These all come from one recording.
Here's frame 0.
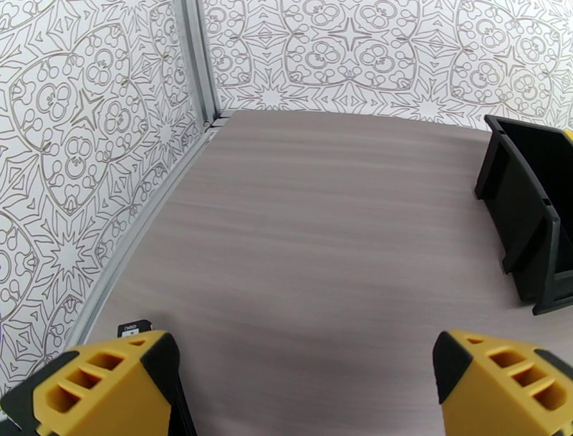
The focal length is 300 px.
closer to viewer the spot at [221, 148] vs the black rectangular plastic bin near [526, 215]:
the black rectangular plastic bin near [526, 215]
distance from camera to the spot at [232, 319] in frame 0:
19.6 centimeters
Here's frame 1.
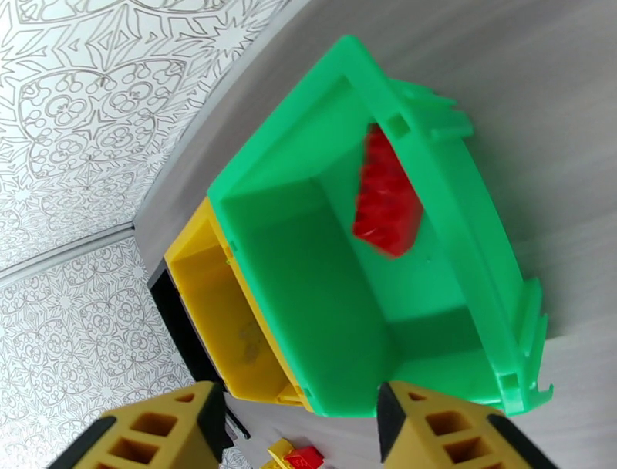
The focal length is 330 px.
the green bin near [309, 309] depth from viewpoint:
17.7 centimeters
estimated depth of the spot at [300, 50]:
19.8 centimeters
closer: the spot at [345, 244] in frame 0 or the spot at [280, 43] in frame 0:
the spot at [345, 244] in frame 0
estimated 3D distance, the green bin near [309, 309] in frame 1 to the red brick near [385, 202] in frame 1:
7.1 centimeters
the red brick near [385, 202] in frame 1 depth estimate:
15.8 centimeters
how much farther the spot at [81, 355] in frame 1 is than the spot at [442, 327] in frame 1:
37.8 centimeters
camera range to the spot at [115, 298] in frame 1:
64.4 centimeters
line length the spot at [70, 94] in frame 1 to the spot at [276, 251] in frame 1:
21.8 centimeters
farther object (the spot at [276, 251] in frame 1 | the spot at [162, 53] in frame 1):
the spot at [162, 53] in frame 1
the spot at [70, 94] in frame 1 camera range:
18.9 centimeters
